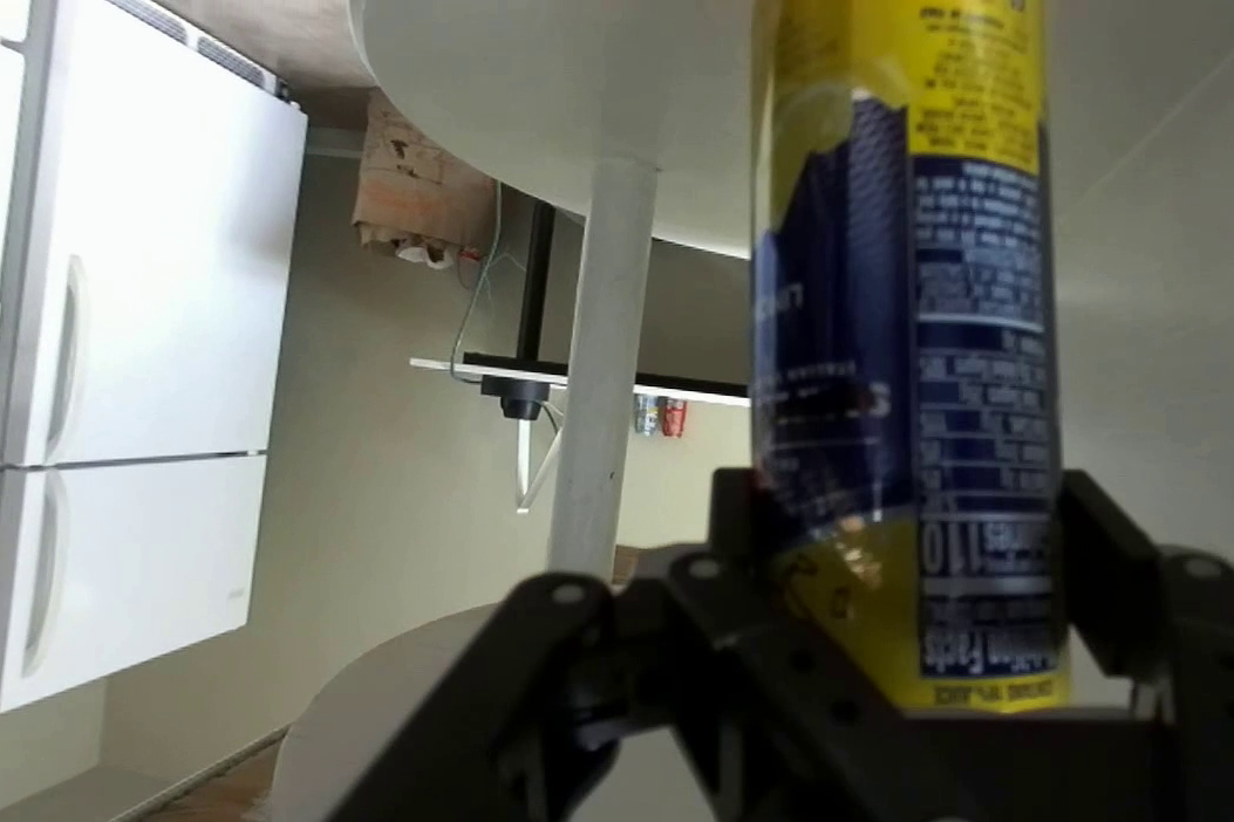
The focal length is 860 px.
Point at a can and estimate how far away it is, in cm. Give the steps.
Position in the image: (906, 417)
Edge pixels: (755, 360), (1053, 350)
Size in pixels = sqrt((1053 - 755)^2 + (360 - 350)^2) = 298 px
Physical size ≈ 5.0 cm
Distance = focal length * physical size / size in pixels = 860 * 5.0 / 298 = 14.4 cm
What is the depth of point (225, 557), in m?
2.302
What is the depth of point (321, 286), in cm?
254.8
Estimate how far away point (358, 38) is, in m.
0.285
